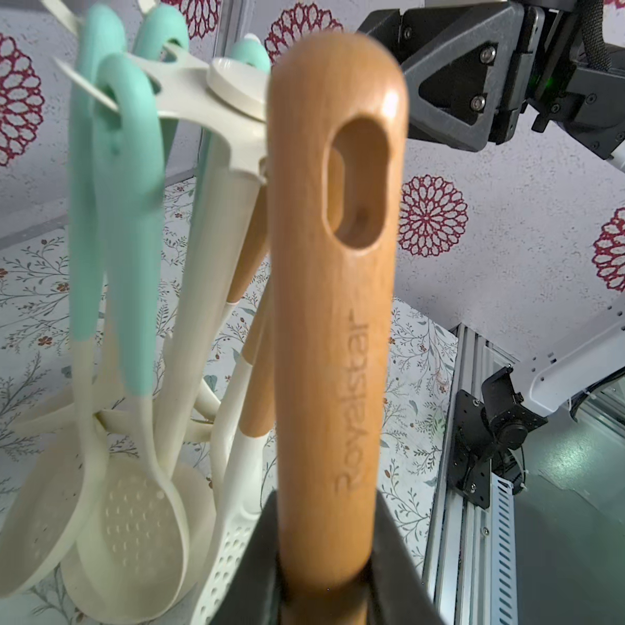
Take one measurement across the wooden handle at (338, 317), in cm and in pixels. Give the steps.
True size ~ 1.8 cm
Edges: (273, 317), (390, 317)
Size in the image = 390 - 273 = 117 px
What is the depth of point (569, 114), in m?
0.235
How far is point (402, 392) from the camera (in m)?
0.607
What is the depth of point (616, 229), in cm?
63.9
